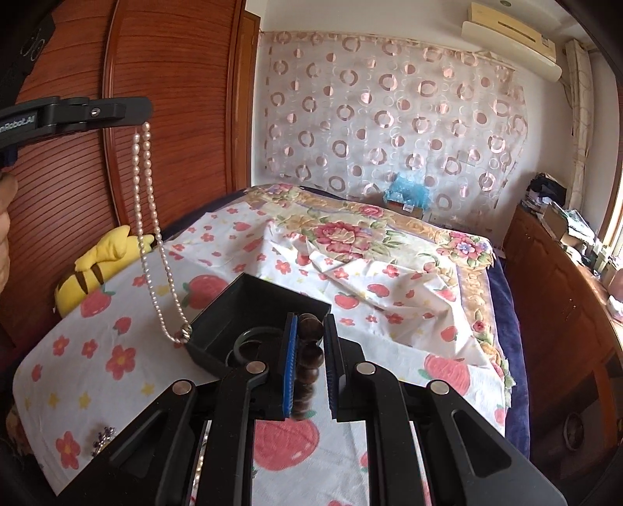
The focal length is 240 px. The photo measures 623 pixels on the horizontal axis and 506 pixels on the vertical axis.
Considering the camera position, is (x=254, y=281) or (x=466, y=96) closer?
(x=254, y=281)

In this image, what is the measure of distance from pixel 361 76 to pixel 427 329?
6.219ft

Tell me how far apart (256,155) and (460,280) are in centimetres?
210.4

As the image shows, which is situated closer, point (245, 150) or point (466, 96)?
point (466, 96)

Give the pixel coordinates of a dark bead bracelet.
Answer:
(310, 350)

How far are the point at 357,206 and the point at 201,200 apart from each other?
2.860 feet

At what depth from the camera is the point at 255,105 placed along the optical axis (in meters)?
1.90

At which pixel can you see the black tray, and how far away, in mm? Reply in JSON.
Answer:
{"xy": [218, 315], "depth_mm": 282}

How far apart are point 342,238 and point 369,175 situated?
1100 millimetres

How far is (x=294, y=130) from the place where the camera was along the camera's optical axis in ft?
6.34

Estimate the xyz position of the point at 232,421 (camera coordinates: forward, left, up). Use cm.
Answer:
(5.4, 2.2, -4.5)

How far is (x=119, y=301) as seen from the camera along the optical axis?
1.037 ft

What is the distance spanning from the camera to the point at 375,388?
2.61 inches

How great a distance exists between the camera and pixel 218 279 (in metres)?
0.39

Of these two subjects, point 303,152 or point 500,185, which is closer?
point 500,185

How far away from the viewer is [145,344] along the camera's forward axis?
0.865ft

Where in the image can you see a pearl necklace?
(156,234)

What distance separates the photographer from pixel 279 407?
2.64 inches

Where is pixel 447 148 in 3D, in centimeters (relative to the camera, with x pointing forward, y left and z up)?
(152.3, -108.5, 89.9)

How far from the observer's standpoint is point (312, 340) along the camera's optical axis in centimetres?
11.8
